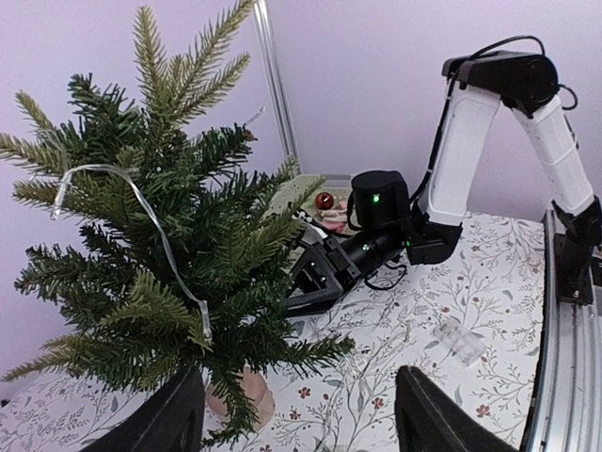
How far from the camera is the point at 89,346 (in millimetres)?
183

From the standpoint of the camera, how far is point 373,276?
544 mm

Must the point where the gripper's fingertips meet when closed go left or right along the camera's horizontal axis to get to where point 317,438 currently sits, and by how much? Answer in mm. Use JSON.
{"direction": "right", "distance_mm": 22}

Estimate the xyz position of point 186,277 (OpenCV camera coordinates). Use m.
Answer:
(-0.075, 0.037, 0.204)

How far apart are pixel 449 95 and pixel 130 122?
1.131 feet

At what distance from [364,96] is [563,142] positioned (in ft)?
1.76

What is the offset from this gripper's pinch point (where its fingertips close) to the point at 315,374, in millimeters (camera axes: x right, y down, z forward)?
(23, 155, 309)

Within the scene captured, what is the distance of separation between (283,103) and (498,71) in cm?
71.1

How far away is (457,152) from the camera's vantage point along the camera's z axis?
0.35 meters

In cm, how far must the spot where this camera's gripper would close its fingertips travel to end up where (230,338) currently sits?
15.5

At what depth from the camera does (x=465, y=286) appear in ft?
1.58

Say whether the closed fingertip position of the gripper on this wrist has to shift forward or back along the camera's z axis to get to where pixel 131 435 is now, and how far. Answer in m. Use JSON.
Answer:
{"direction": "back", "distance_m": 0.040}

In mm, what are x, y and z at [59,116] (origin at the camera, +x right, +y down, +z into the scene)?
(-440, -195, 457)

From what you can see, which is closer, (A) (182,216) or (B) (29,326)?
(A) (182,216)

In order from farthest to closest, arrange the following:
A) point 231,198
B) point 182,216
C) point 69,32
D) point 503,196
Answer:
point 503,196 → point 69,32 → point 231,198 → point 182,216

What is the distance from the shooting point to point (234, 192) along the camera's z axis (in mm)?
233

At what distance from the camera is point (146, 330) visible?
0.726 ft

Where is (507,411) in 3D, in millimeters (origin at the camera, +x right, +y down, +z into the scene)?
(248, 225, 278)

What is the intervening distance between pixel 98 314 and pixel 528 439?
1.446 ft

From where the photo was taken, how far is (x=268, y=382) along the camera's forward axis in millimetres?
402

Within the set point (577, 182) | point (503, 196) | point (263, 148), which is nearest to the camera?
point (577, 182)

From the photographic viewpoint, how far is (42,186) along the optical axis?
0.16m

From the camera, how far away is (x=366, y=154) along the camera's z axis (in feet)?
2.80

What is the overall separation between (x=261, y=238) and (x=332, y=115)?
27.10 inches

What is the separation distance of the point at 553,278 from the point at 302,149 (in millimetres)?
762

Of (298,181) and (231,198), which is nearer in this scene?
(231,198)

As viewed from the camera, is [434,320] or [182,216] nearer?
[182,216]
